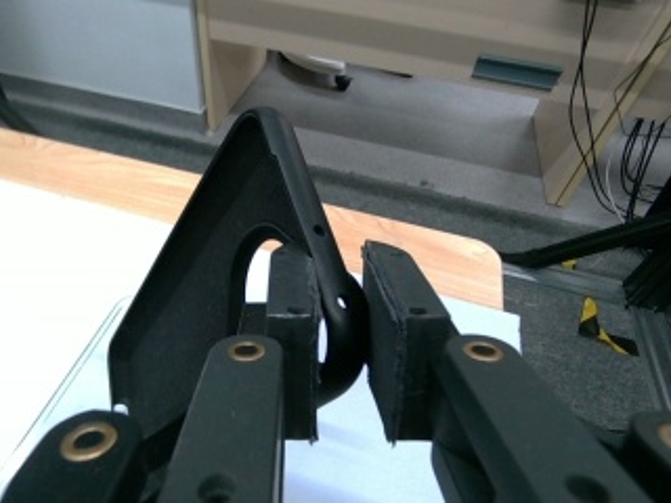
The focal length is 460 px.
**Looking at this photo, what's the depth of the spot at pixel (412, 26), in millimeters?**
approx. 1218 mm

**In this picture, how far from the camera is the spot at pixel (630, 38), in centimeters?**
approx. 113.5 cm

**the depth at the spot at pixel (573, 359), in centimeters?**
approx. 113.9 cm

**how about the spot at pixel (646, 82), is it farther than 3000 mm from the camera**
no

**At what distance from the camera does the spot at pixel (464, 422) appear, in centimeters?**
approx. 6.3 cm

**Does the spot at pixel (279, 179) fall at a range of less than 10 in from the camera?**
yes

